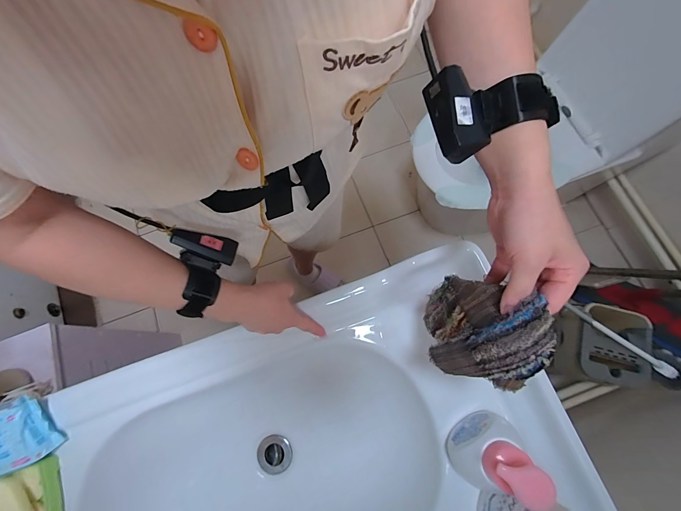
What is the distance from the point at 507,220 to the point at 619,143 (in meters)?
0.902

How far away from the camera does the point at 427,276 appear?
0.481m

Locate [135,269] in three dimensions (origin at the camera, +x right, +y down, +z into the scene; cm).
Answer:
(-19.0, 1.3, 29.4)

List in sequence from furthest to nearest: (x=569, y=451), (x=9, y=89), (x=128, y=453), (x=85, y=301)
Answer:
(x=85, y=301)
(x=128, y=453)
(x=569, y=451)
(x=9, y=89)

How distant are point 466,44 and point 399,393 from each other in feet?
1.514

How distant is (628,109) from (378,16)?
1013 millimetres

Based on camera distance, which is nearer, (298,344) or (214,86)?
(214,86)

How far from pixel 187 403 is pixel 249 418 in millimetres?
112

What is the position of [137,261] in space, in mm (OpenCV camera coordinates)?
(-190, 5, 298)

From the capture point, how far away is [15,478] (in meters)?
0.423

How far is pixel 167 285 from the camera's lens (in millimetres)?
312

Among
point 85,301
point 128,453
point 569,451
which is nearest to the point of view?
point 569,451

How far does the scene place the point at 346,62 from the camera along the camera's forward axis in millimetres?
194

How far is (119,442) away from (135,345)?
47.8cm

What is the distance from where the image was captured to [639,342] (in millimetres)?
818

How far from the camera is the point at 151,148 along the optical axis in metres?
0.200

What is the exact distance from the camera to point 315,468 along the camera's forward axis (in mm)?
541

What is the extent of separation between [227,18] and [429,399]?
480mm

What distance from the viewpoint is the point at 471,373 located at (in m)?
0.283

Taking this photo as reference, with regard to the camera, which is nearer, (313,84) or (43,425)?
(313,84)

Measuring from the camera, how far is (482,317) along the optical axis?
29.2 centimetres

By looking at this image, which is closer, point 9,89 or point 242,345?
point 9,89

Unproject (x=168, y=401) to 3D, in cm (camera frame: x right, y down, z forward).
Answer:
(-30.0, 25.4, 55.5)
